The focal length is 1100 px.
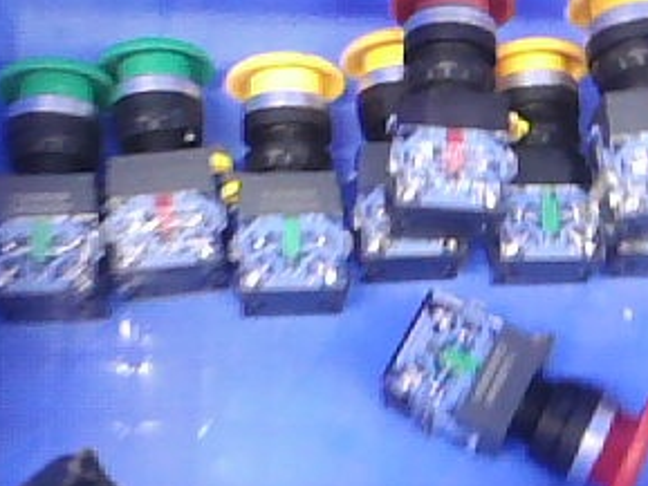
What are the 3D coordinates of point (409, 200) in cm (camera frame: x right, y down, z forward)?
(2.4, -1.2, 30.9)

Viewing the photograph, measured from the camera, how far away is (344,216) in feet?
1.123

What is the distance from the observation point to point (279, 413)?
33.9cm

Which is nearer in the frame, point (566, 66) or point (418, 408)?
point (418, 408)

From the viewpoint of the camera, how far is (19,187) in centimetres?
33.0

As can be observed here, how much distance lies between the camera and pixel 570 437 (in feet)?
1.006

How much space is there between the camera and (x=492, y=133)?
0.314m

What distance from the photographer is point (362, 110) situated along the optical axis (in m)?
0.348

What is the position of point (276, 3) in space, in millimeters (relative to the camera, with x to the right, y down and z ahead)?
(-16, -84, 391)

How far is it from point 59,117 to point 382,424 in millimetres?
134

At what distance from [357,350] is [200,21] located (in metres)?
0.130

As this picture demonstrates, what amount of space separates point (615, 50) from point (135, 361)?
0.567 feet

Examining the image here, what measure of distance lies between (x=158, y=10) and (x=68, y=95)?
63 mm

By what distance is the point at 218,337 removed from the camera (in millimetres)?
346

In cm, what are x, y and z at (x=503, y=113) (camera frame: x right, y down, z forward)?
(5.2, -3.7, 31.6)

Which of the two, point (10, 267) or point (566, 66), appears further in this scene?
point (566, 66)

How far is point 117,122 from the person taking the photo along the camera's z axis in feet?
1.125

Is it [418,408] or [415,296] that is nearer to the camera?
[418,408]

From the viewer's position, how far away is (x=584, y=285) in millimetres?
351

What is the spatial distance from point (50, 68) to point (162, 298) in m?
0.077

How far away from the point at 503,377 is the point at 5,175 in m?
0.157
